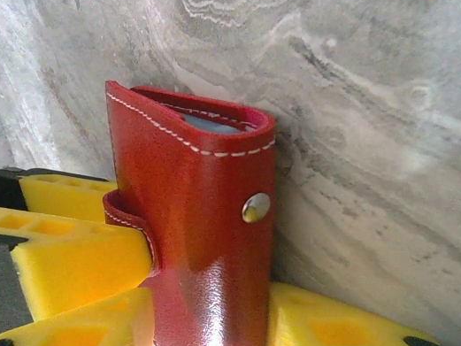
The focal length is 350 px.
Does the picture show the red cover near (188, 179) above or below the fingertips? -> above
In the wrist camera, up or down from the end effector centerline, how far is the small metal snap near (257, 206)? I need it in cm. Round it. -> 4 centimeters up
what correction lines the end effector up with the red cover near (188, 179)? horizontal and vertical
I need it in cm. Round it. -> 0 centimeters to the left, then 4 centimeters up
